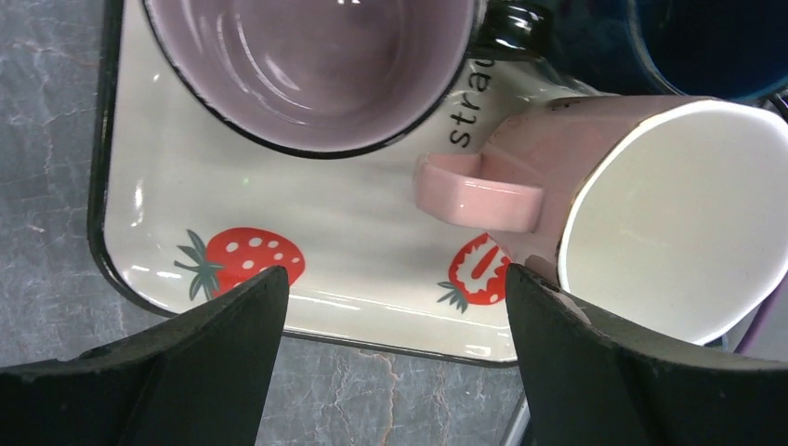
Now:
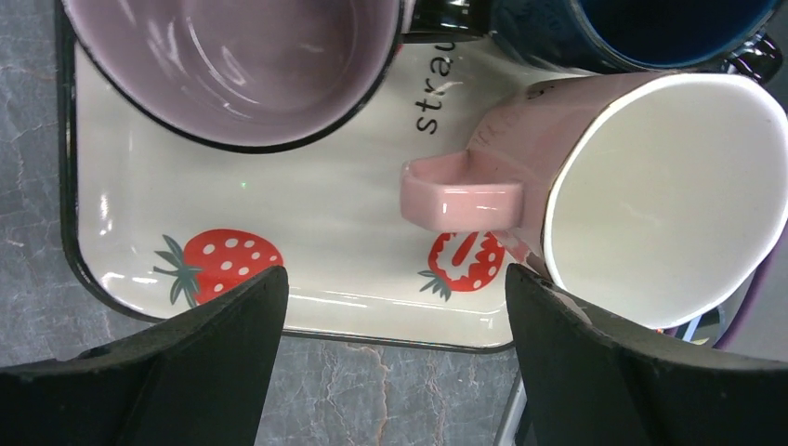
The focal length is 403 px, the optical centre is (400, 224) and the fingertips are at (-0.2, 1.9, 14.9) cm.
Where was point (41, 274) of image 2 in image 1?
[58, 261]
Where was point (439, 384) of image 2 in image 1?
[447, 395]
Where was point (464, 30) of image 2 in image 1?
[520, 50]
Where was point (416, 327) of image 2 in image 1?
[429, 337]
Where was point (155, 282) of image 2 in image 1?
[178, 277]
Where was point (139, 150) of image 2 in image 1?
[174, 142]
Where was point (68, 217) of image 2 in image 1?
[96, 206]
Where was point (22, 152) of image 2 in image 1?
[53, 137]
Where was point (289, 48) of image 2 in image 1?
[334, 53]
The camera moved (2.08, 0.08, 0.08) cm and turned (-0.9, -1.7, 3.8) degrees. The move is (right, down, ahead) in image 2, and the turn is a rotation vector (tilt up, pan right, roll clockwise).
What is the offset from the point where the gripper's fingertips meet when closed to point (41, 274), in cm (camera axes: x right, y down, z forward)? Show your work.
In image 1: (58, 261)
Lens distortion: small
With the camera's turn undone = (58, 261) rotated by (0.9, 1.7, -3.8) degrees = (82, 275)
Disparity in x = 82 - 41 = 41 px
Pixels from centre = 82 - 400 = -318 px
Depth = (focal length · move right - pixels from centre · move ahead) / disparity = (403 · 2.08 - (-318) · 0.08) / 41 = (838.24 - (-25.44)) / 41 = 863.68 / 41 = 21.1 cm
Right of the camera ≈ -19.1 cm
Down from the camera ≈ 2.6 cm
Offset = (right, down, depth) - fingertips = (-19.1, 2.6, 21.1) - (-0.2, 1.9, 14.9) = (-18.9, 0.7, 6.2) cm
Between the fingers? no
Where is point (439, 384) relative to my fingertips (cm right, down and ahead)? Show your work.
In image 1: (447, 395)
Lens distortion: small
With the camera's turn undone = (447, 395) rotated by (0.9, 1.7, -3.8) degrees = (470, 384)
Disparity in x = 470 - 439 = 31 px
Pixels from centre = 470 - 400 = 70 px
Depth = (focal length · move right - pixels from centre · move ahead) / disparity = (403 · 2.08 - 70 · 0.08) / 31 = (838.24 - 5.6) / 31 = 832.64 / 31 = 26.9 cm
Right of the camera = (x - centre x) · depth / focal length = (439 - 400) · 26.9 / 403 = 2.6 cm
Down from the camera = (y - centre y) · depth / focal length = (384 - 224) · 26.9 / 403 = 10.7 cm
Offset = (right, down, depth) - fingertips = (2.6, 10.7, 26.9) - (-0.2, 1.9, 14.9) = (2.8, 8.8, 12.0) cm
Between the fingers? no
